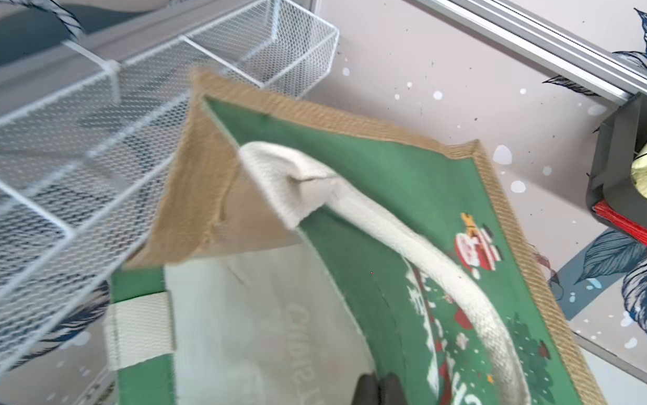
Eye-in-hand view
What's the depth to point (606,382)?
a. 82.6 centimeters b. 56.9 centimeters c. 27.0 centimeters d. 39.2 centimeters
b
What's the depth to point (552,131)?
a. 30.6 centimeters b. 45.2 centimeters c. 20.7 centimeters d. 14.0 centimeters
b
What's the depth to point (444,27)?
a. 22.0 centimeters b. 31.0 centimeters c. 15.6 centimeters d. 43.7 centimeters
d
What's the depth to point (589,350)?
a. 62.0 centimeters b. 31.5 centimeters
a
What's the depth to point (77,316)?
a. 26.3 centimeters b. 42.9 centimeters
b
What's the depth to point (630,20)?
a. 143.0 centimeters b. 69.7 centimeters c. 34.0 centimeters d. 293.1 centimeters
c
